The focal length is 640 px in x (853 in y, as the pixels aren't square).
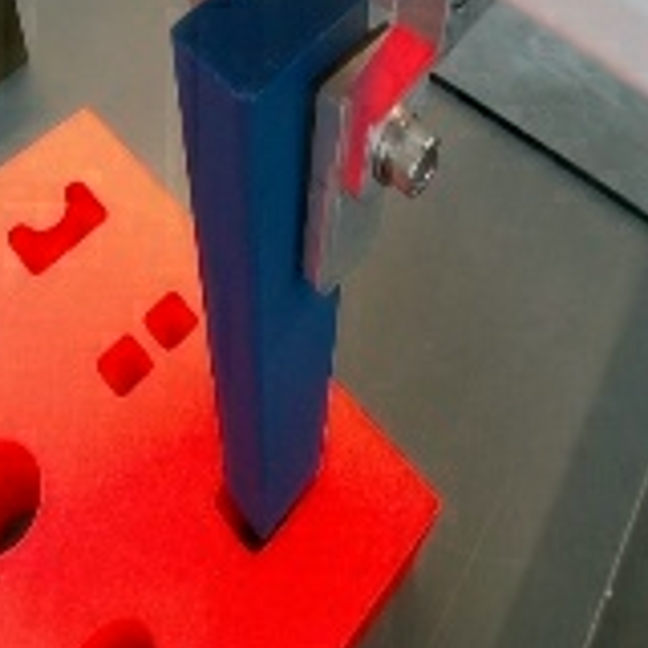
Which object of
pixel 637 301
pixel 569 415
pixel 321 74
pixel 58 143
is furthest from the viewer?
pixel 637 301

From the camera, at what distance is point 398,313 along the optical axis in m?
0.345

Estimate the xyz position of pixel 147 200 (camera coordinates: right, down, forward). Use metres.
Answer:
(-0.084, -0.044, 0.294)

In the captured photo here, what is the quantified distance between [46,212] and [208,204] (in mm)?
189

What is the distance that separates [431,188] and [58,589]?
10.66 inches

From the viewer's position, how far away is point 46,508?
223mm

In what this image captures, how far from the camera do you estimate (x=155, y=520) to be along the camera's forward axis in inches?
8.91

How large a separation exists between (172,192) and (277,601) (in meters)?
0.209

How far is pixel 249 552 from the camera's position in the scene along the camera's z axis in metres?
0.226

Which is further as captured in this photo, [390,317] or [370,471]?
[390,317]

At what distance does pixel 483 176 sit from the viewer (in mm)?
399

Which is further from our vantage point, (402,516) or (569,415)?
(569,415)

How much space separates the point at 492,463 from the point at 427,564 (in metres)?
0.053

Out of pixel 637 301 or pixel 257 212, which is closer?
pixel 257 212

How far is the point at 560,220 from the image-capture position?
388 mm

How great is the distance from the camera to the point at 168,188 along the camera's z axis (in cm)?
36.7

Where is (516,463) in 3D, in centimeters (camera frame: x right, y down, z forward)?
(9.1, 5.0, 31.3)

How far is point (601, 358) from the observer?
34.7cm

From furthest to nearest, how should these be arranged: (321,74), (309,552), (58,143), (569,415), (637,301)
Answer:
1. (637,301)
2. (569,415)
3. (58,143)
4. (309,552)
5. (321,74)

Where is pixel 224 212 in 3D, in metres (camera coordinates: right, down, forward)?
(-0.020, -0.017, 0.126)

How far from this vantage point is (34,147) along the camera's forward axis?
301 millimetres

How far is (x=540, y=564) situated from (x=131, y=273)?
0.675 feet

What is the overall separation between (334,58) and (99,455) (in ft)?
0.541
